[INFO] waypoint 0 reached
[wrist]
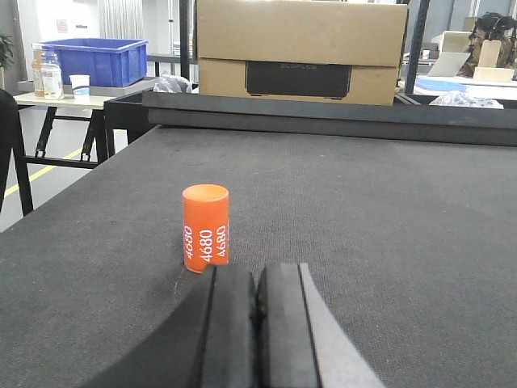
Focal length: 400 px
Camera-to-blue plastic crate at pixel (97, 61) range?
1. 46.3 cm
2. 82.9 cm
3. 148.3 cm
3
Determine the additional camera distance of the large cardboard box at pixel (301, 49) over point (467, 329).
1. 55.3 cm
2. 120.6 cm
1
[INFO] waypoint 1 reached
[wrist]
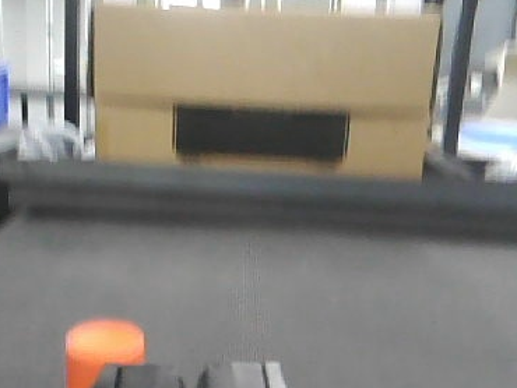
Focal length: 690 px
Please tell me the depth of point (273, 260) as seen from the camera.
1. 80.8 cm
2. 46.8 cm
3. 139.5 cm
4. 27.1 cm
1
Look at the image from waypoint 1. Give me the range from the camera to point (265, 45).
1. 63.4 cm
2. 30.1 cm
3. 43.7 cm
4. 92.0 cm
4
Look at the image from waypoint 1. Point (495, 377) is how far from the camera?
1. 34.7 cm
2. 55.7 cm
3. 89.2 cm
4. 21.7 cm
2
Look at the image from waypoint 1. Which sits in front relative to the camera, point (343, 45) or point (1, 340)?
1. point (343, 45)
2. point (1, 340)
2
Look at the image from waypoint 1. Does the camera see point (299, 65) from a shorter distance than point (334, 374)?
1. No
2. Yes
1
